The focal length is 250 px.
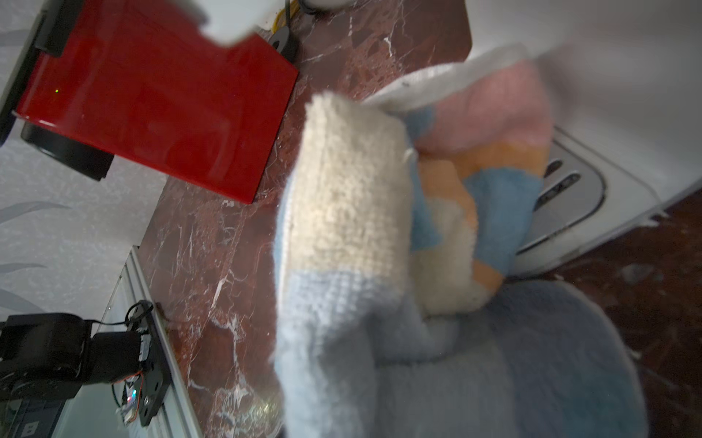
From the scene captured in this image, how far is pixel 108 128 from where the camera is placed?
0.720ft

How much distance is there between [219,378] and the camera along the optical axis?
0.269m

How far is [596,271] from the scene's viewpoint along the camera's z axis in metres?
0.116

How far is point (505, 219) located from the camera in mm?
106

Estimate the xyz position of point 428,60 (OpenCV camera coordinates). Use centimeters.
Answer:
(7.1, -12.4, 20.5)

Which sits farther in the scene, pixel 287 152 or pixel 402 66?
pixel 287 152

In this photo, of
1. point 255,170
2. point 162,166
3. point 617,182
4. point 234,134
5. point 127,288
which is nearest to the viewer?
point 617,182

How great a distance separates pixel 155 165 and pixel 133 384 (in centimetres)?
33.2

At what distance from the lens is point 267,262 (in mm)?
270

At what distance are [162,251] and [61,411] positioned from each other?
1.772 ft

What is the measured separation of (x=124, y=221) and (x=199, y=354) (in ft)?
1.529

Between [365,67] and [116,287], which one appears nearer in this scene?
[365,67]

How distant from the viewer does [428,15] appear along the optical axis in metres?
0.218

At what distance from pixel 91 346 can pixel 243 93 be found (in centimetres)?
37.4

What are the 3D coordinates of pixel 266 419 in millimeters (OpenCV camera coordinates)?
(-67, 162, 215)

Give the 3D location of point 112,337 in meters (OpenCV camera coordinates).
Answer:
(-0.336, 0.158, 0.359)

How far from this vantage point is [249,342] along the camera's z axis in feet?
0.834

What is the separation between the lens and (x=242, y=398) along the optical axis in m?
0.240

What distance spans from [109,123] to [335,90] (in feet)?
0.701

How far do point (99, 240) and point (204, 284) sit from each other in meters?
0.431

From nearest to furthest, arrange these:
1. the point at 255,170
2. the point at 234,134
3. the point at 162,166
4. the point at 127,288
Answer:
the point at 162,166 < the point at 234,134 < the point at 255,170 < the point at 127,288

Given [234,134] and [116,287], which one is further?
[116,287]

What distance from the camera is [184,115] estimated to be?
0.253 meters
